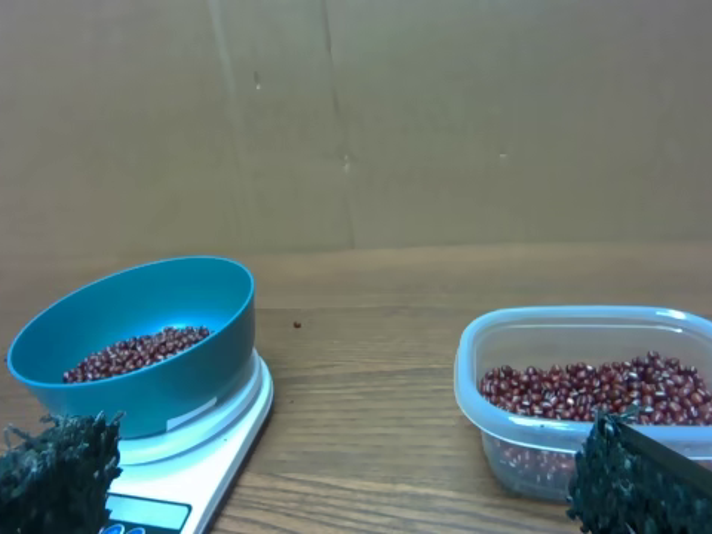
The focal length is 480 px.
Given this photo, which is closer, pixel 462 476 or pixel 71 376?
pixel 462 476

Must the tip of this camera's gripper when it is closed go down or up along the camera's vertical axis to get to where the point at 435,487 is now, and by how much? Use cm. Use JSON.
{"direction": "down", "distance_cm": 10.3}

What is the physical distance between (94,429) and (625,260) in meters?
0.563

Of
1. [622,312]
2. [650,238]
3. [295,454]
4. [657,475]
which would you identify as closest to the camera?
[657,475]

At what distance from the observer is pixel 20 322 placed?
1.898 ft

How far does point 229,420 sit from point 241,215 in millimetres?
394

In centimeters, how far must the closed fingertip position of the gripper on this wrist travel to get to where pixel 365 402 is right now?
29.0

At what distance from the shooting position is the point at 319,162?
0.618 meters

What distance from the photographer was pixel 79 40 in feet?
2.026

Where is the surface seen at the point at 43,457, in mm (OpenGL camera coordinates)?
(-48, -29, -73)

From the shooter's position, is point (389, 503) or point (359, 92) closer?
point (389, 503)

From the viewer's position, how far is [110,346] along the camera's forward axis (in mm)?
392

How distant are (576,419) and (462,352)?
0.267 ft

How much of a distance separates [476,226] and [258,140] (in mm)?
301

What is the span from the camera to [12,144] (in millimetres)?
707

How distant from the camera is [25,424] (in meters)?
0.403

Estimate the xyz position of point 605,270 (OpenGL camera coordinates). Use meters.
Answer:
(0.268, -0.004, -0.515)

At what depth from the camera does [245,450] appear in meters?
0.330

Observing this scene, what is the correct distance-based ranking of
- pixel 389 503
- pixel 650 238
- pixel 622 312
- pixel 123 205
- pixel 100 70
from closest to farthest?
pixel 389 503
pixel 622 312
pixel 650 238
pixel 100 70
pixel 123 205

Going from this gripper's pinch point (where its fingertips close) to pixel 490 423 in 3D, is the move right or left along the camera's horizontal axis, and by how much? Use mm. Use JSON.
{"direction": "right", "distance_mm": 71}

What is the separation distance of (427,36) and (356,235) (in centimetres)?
25.6

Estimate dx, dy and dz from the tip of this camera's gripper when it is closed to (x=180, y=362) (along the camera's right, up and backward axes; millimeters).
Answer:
(-104, -22, -190)

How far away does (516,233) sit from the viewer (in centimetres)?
60.2

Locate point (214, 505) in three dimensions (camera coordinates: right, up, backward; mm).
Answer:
(-86, -145, -291)

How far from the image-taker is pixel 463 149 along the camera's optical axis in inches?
22.53

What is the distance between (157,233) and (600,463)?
0.720 meters

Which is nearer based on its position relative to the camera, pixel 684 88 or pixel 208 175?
pixel 684 88
